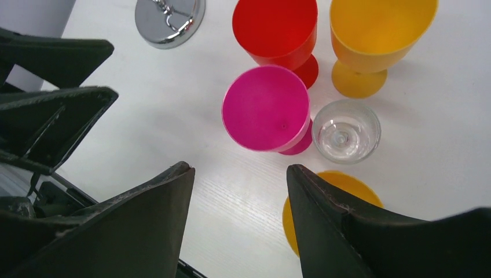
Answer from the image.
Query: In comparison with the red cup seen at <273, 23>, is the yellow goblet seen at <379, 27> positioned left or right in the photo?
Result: right
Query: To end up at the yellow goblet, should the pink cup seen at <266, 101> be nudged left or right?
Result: right
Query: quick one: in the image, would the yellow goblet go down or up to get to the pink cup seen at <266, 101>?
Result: down
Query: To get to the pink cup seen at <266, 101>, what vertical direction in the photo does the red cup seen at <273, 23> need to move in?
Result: down
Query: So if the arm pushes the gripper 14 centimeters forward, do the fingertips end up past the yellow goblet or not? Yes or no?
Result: no
